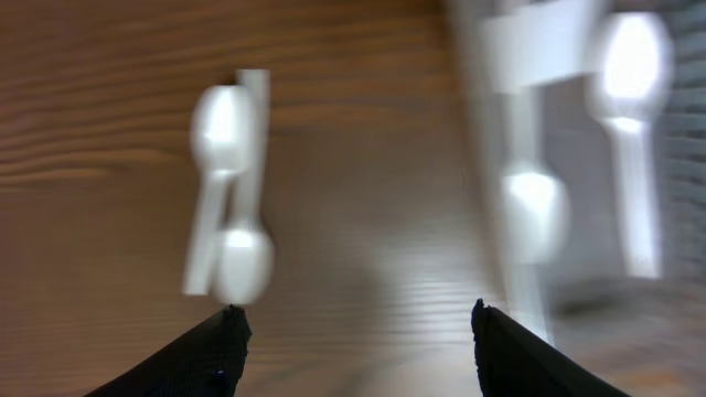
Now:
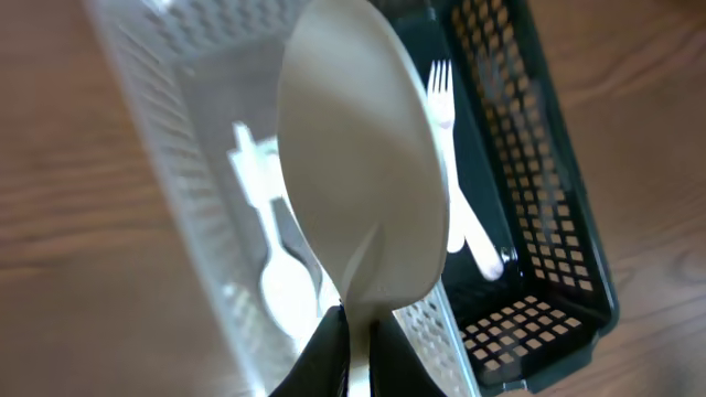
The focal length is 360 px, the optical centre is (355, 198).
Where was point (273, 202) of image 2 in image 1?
[537, 90]
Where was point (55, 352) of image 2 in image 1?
[283, 223]
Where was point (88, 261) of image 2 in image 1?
[320, 136]
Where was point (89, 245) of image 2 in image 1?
[322, 118]
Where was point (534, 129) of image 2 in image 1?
out of view
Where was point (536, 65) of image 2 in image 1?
out of view
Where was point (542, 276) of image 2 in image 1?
out of view
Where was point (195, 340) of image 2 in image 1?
[415, 239]
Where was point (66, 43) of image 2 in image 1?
out of view
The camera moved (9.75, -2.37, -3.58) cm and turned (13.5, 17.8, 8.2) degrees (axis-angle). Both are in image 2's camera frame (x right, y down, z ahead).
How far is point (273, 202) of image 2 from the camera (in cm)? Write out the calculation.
Same point in image 1: (537, 90)
Lens distortion: small
Without the rotation = (537, 90) rotated by (-13.5, -17.8, -8.2) degrees = (398, 170)
Disparity in x = 398 − 273 = 125 px
Pixels from centre = 398 − 355 = 43 px
Depth = (focal length × move right − pixels from centre × move ahead) ÷ disparity = (360 × 9.75 − 43 × (-3.58)) ÷ 125 = (3510 − (-153.94)) ÷ 125 = 3663.94 ÷ 125 = 29.3 cm
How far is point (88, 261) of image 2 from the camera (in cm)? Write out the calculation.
Same point in image 1: (320, 136)
Lens distortion: small
Without the rotation = (320, 136) rotated by (-13.5, -17.8, -8.2) degrees = (197, 235)
Disparity in x = 197 − 88 = 109 px
Pixels from centre = 197 − 355 = -158 px
Depth = (focal length × move right − pixels from centre × move ahead) ÷ disparity = (360 × 9.75 − (-158) × (-3.58)) ÷ 109 = (3510 − 565.64) ÷ 109 = 2944.36 ÷ 109 = 27.0 cm
